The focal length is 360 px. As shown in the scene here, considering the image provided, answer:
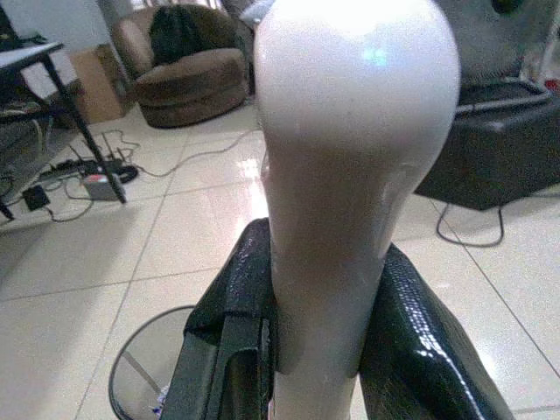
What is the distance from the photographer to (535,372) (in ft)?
2.40

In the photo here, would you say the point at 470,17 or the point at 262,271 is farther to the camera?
the point at 470,17

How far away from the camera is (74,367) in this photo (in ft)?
2.94

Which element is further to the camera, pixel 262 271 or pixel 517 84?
pixel 517 84

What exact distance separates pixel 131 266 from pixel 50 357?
33.0 cm

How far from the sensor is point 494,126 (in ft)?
3.17

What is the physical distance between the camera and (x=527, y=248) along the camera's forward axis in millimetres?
964

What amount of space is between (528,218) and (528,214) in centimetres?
1.6

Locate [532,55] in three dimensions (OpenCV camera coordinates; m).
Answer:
(0.714, -0.443, 1.014)

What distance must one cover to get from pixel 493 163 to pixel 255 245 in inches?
44.58

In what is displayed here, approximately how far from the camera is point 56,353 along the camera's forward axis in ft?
3.07

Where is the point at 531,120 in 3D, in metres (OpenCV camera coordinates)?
(0.684, -0.248, 0.974)

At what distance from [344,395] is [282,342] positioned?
2.6cm

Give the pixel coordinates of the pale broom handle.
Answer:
(350, 157)

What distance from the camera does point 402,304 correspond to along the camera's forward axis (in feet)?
0.20

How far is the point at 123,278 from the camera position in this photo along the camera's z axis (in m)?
1.13

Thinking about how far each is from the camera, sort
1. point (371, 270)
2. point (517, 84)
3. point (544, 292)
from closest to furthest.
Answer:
point (371, 270) < point (544, 292) < point (517, 84)

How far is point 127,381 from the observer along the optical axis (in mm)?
619
